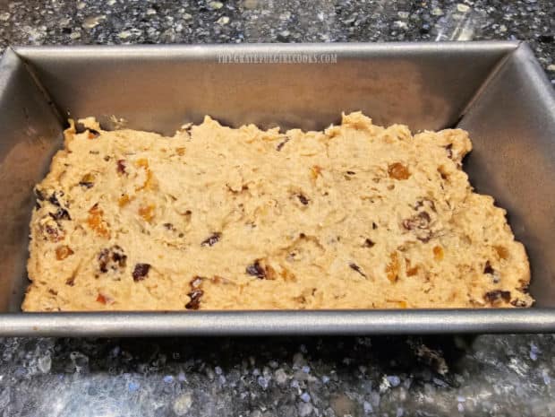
1. Distance of the bread dough from the lens? Round it. Reply in plain English.
From where the picture was taken, the bread dough is about 30 centimetres away.
2. Where along the depth axis is the spot at pixel column 113, row 148, counting from the camera? Round it. Reply in plain English.
The spot at pixel column 113, row 148 appears at a camera distance of 33 centimetres.
3. How far from the camera would you say the spot at pixel column 460, row 92 is? Round it. Reply in plain English.
Looking through the camera, the spot at pixel column 460, row 92 is about 33 centimetres away.
4. From where this photo was taken, how far away is the spot at pixel column 530, row 173? Round it. Reply in plain English.
Relative to the camera, the spot at pixel column 530, row 173 sits at a depth of 30 centimetres.
5. Depth estimate for the spot at pixel column 456, row 142, please. Round it. Reply in plain English.
Looking through the camera, the spot at pixel column 456, row 142 is about 33 centimetres away.
